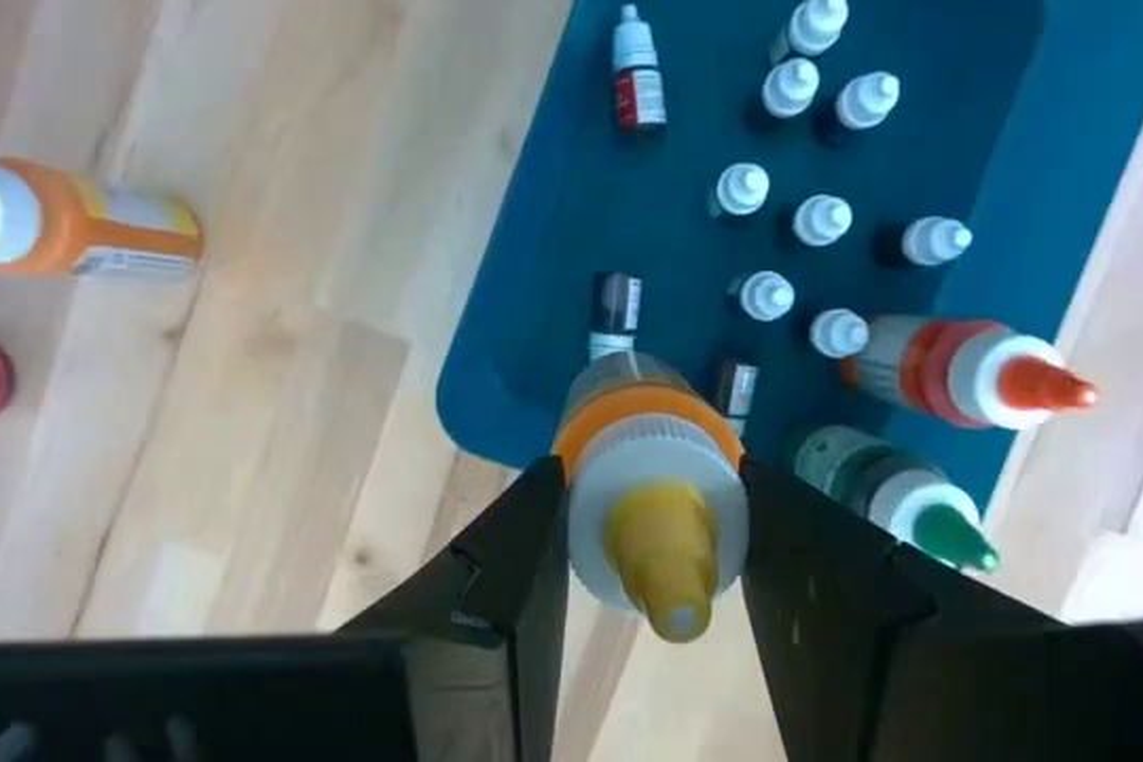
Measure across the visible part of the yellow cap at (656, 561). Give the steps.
Actual size ~ 1.5 cm
Opposite edges: (610, 561), (714, 561)
Size in pixels = 714 - 610 = 104 px
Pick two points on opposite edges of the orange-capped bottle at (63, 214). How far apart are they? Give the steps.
Actual size ~ 2.9 cm
Opposite edges: (61, 271), (65, 174)
Size in pixels = sqrt((65 - 61)**2 + (271 - 174)**2) = 97 px
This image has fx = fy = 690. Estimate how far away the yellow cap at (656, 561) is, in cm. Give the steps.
Depth = focal length * actual size / size in pixels = 690 * 1.5 / 104 = 10.0 cm
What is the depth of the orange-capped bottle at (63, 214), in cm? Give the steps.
Depth = focal length * actual size / size in pixels = 690 * 2.9 / 97 = 20.6 cm
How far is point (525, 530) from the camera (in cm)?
7.9
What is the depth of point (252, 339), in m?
0.28
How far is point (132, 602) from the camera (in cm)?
28.8
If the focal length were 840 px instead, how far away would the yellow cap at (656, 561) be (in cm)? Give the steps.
Depth = focal length * actual size / size in pixels = 840 * 1.5 / 104 = 12.1 cm
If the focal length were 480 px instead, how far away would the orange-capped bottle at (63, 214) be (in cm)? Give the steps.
Depth = focal length * actual size / size in pixels = 480 * 2.9 / 97 = 14.4 cm
